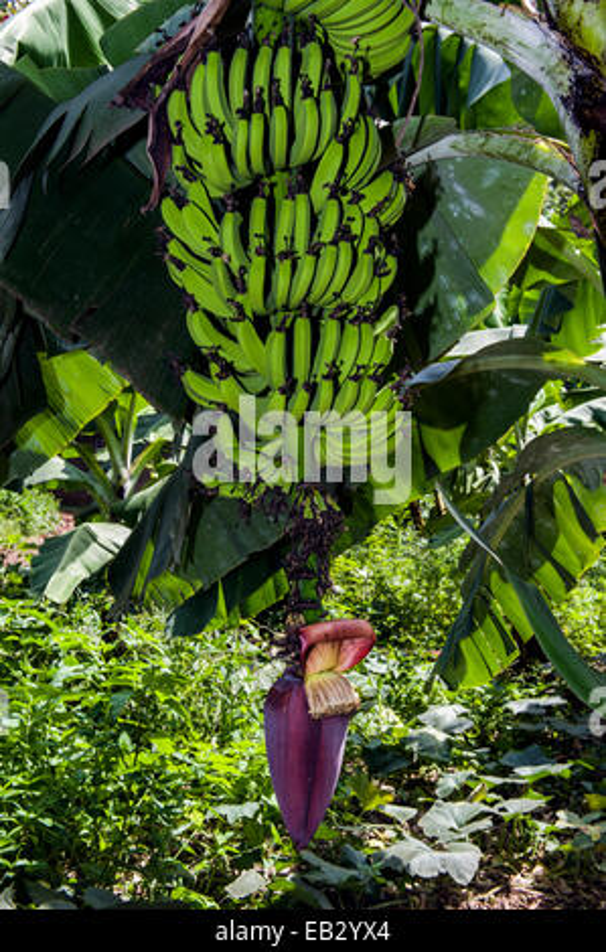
- What's the camera's distance to the broad leaf at pixel 63,408 in metres?
- 3.27 metres.
- Is the green banana at pixel 217,92 nearer than 1 metre to the camera or not? (yes/no)
- No.
- So how far away from us is the purple banana flower bract in this picture in metres?
- 1.94 metres.
- Can you tell how far the banana bunch at pixel 286,248 is from the camera in metres?
- 1.96 metres.
